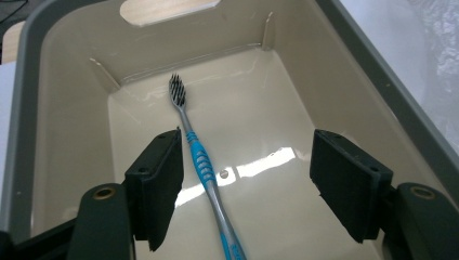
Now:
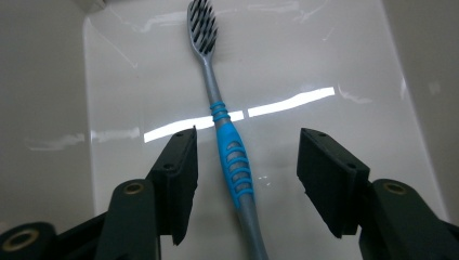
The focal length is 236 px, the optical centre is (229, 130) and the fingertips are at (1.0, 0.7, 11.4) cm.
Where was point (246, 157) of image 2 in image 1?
[208, 159]
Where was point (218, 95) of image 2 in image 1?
[190, 128]
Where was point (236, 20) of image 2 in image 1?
[198, 86]
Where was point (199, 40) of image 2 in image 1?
[176, 98]
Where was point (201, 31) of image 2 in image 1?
[176, 94]
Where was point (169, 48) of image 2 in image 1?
[159, 107]
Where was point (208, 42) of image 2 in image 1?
[181, 99]
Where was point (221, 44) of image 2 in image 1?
[190, 100]
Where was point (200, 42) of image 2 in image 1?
[177, 99]
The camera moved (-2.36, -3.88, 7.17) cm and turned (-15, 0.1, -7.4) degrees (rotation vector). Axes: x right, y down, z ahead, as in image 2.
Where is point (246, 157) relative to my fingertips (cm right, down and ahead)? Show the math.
Match in image 1: (208, 159)
Lens distortion: small
Without the rotation = (208, 159) rotated by (15, -0.1, 7.4) degrees = (208, 94)
Shift in y = 94 − 157 = -63 px
Pixels from centre = 94 − 130 = -36 px
Depth = (focal length × move down − pixels from centre × move ahead) / shift = (236 × (-3.88) − (-36) × 7.17) / (-63) = (-915.68 − (-258.12)) / (-63) = -657.56 / (-63) = 10.4 cm
Right of the camera = (x − centre x) × depth / focal length = (246 − 229) × 10.4 / 236 = 0.7 cm
Down from the camera = (y − centre y) × depth / focal length = (157 − 130) × 10.4 / 236 = 1.2 cm
Offset = (right, down, depth) − fingertips = (0.7, 1.2, 10.4) − (1.0, 0.7, 11.4) = (-0.3, 0.5, -1.0) cm
Would the fingertips close on that exact spot? yes
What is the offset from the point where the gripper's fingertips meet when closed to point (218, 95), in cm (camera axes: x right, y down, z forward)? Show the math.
Match in image 1: (190, 128)
Lens distortion: small
Without the rotation = (190, 128) rotated by (15, -0.1, 7.4) degrees = (193, 59)
Shift in y = 59 − 95 = -36 px
Pixels from centre = 59 − 130 = -71 px
Depth = (focal length × move down − pixels from centre × move ahead) / shift = (236 × (-3.88) − (-71) × 7.17) / (-36) = (-915.68 − (-509.07)) / (-36) = -406.61 / (-36) = 11.3 cm
Right of the camera = (x − centre x) × depth / focal length = (218 − 229) × 11.3 / 236 = -0.5 cm
Down from the camera = (y − centre y) × depth / focal length = (95 − 130) × 11.3 / 236 = -1.7 cm
Offset = (right, down, depth) − fingertips = (-0.5, -1.7, 11.3) − (1.0, 0.7, 11.4) = (-1.5, -2.4, -0.1) cm
Would the fingertips close on that exact spot? no
